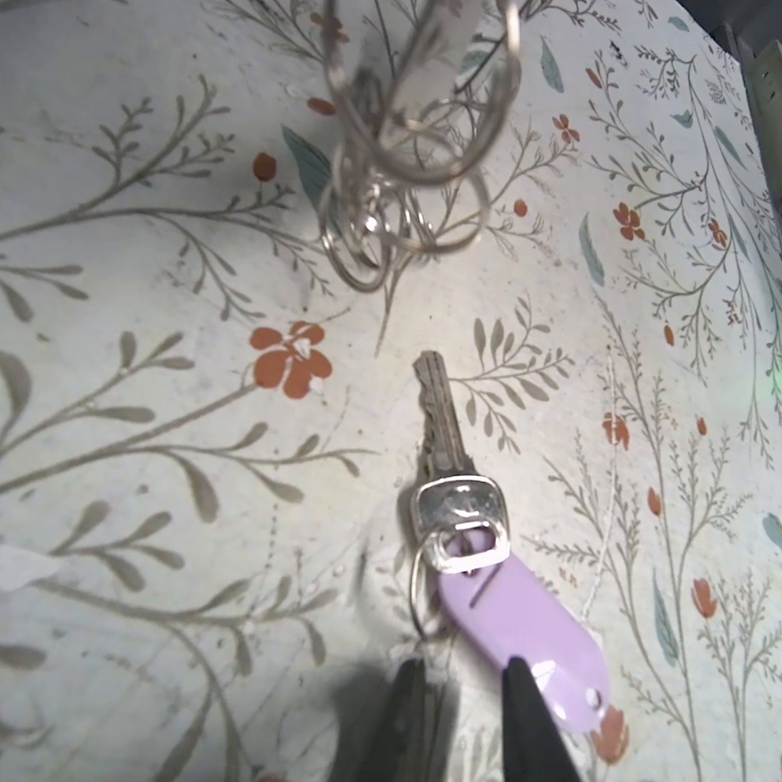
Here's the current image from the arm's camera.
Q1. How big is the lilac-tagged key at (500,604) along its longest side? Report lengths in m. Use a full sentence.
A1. End to end, the lilac-tagged key at (500,604) spans about 0.042 m.

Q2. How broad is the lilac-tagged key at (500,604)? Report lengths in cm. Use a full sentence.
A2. Width-wise, the lilac-tagged key at (500,604) comes in at 2.1 cm.

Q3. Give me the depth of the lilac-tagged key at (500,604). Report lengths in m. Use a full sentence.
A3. The distance from the camera to the lilac-tagged key at (500,604) is 0.110 m.

